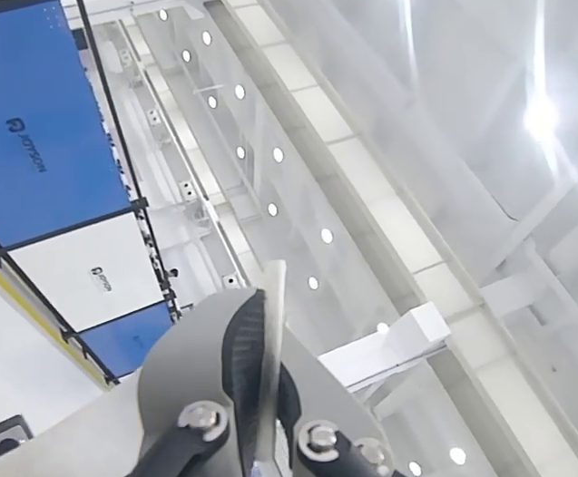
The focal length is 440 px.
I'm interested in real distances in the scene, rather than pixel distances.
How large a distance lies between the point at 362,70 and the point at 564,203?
331.0cm

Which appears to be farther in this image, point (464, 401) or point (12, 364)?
point (464, 401)

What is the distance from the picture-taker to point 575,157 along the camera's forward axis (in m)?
4.897

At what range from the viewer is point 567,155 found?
4953 millimetres

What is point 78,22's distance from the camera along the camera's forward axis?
216.0cm

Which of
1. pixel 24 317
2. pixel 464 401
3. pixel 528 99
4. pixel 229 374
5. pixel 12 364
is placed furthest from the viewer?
pixel 464 401

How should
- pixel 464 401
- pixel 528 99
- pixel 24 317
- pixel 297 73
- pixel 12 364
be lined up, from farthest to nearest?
pixel 297 73
pixel 464 401
pixel 528 99
pixel 24 317
pixel 12 364

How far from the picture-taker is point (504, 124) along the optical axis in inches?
213.54

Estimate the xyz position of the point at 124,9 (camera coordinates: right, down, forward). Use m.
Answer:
(-2.661, -3.662, 7.522)

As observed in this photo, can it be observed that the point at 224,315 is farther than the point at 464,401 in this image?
No

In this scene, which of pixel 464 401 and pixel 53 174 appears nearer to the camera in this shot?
pixel 53 174

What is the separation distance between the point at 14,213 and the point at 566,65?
5.234m

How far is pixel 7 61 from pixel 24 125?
0.342 m

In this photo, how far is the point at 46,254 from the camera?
300.1 centimetres

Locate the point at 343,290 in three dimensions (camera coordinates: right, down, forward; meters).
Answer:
(0.913, 0.873, 7.260)

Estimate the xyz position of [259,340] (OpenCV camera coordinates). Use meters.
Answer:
(-0.008, 0.027, 0.111)

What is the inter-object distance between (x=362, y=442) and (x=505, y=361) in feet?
21.382

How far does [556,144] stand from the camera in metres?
5.032

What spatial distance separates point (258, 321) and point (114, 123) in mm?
2767

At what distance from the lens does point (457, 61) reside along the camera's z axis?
5.728 metres

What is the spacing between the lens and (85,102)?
2418 millimetres

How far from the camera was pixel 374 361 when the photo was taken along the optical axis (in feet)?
19.829

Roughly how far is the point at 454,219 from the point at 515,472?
3.558 metres
